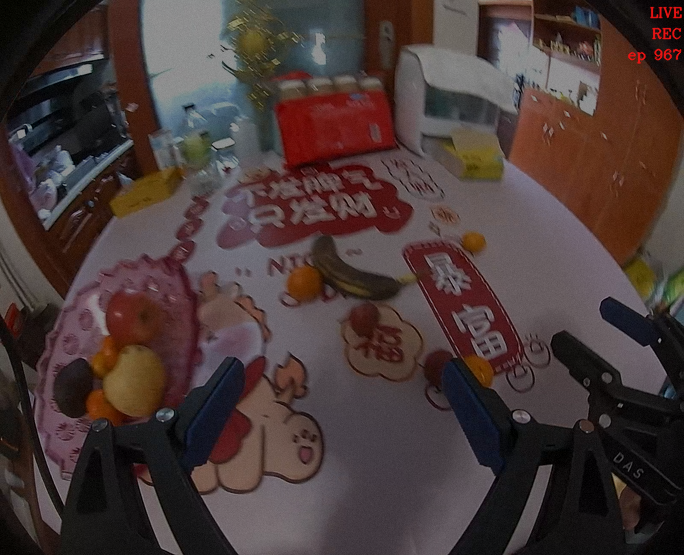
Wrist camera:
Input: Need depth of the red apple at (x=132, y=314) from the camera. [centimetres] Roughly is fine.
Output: 20 centimeters
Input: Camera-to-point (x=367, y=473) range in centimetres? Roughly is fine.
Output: 18 centimeters
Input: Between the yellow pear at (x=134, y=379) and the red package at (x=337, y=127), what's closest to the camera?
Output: the yellow pear
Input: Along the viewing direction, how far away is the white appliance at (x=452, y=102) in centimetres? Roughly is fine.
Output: 45 centimeters
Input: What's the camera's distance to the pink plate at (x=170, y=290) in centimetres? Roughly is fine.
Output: 24 centimeters
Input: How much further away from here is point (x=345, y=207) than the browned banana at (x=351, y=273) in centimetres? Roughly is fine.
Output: 14 centimeters
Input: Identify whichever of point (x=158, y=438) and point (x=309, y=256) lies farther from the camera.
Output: point (x=309, y=256)
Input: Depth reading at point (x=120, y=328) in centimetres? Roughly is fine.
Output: 19 centimeters
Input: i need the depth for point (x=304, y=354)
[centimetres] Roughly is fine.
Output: 25 centimeters
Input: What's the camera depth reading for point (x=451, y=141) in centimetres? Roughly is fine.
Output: 52 centimeters
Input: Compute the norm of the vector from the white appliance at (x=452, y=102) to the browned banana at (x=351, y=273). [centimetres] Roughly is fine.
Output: 52 centimeters
